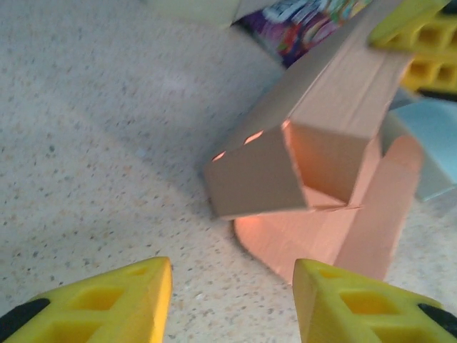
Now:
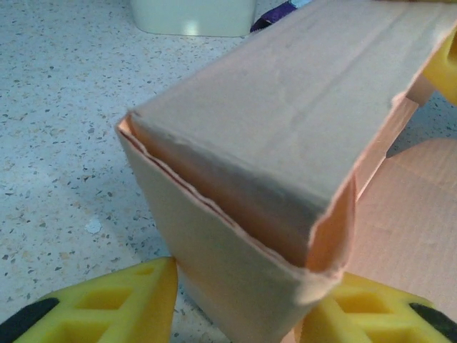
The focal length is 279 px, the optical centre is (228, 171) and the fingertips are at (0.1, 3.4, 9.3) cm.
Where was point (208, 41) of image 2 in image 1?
[201, 26]
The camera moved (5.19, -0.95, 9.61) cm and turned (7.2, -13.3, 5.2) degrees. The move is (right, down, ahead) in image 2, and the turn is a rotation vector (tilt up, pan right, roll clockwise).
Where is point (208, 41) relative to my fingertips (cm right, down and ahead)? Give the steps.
In image 1: (201, 26)
Lens distortion: small
With the camera's turn undone = (201, 26) rotated by (-7.2, 13.3, -5.2) degrees = (255, 68)
Parallax in x = 255 − 208 = 47 px
Pixels from centre = 255 − 228 = 27 px
Depth = (focal length × move right − pixels from centre × move ahead) / parallax = (279 × 5.19 − 27 × 9.61) / 47 = (1448.01 − 259.47) / 47 = 1188.54 / 47 = 25.3 cm
Right of the camera = (x − centre x) × depth / focal length = (208 − 228) × 25.3 / 279 = -1.8 cm
Down from the camera = (y − centre y) × depth / focal length = (41 − 171) × 25.3 / 279 = -11.8 cm
From the fingertips = (right, down, depth) − fingertips = (-1.8, -11.8, 25.3) − (0.1, 3.4, 9.3) = (-1.9, -15.2, 16.0) cm
Between the fingers? no
